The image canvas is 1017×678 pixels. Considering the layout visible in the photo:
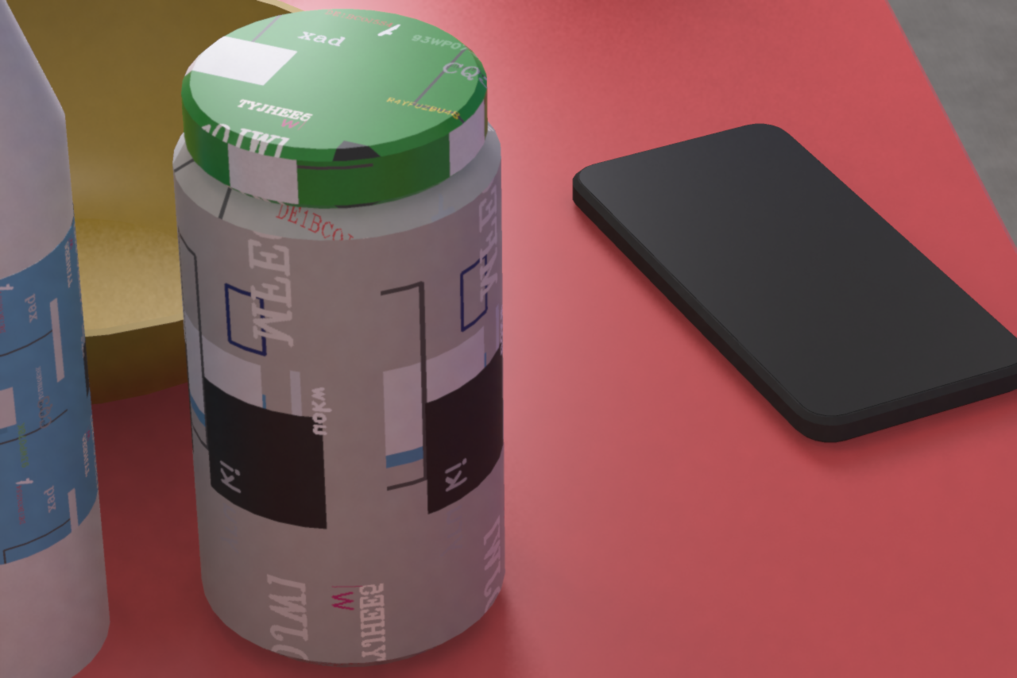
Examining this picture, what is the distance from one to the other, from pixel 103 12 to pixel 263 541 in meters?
0.258

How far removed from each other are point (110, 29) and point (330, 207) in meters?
0.275

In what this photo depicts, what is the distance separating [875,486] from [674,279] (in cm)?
9.9

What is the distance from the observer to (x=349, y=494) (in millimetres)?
785

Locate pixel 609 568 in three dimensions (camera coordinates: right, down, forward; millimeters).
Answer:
(25, 56, 852)

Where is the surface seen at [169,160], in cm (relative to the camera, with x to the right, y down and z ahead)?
(-9.7, -5.1, 99.5)

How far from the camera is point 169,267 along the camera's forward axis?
96.2 cm

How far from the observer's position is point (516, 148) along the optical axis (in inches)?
40.30

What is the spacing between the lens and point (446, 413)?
78.3cm

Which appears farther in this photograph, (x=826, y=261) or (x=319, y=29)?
(x=826, y=261)

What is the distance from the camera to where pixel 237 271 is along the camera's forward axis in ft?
2.492

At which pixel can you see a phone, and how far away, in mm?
(798,282), 945 mm

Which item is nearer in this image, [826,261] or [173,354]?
[173,354]

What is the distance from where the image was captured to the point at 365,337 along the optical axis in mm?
762

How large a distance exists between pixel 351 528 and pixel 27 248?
0.331 feet

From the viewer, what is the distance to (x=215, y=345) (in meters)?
0.777

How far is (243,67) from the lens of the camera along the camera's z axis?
771mm

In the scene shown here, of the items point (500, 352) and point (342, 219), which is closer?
point (342, 219)
